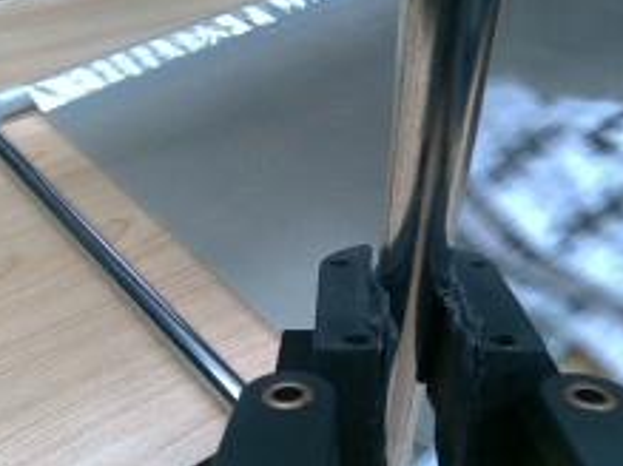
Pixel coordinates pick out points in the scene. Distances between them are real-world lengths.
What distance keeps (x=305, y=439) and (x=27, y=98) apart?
298 mm

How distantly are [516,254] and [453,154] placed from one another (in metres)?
0.152

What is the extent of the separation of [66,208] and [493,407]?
0.712 feet

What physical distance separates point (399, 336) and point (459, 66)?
0.045 m

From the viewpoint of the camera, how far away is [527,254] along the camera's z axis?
219mm

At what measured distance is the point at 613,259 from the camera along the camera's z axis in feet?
0.690

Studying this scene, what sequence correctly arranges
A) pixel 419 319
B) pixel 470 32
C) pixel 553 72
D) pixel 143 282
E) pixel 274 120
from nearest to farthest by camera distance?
pixel 470 32
pixel 419 319
pixel 143 282
pixel 274 120
pixel 553 72

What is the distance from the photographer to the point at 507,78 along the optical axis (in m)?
0.329

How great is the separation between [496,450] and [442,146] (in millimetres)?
40

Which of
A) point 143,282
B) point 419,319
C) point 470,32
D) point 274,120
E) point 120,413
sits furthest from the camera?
point 274,120

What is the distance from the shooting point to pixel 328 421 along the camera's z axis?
0.067 metres

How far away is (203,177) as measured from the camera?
270 mm

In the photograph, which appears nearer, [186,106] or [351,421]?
[351,421]

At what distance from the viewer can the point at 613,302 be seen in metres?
0.201

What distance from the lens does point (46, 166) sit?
0.904 ft

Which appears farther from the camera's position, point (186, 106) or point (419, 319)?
point (186, 106)

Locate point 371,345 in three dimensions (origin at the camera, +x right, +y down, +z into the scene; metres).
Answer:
(0.008, 0.015, 0.079)

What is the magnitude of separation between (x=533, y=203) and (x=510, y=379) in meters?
0.171

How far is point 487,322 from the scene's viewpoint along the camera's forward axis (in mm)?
81

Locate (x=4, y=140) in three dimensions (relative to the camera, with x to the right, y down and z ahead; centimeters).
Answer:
(-13.5, -4.0, 28.1)

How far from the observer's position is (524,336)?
7.8 cm

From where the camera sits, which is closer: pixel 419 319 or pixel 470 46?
pixel 470 46

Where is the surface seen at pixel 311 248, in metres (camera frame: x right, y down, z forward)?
(0.000, 0.006, 0.239)
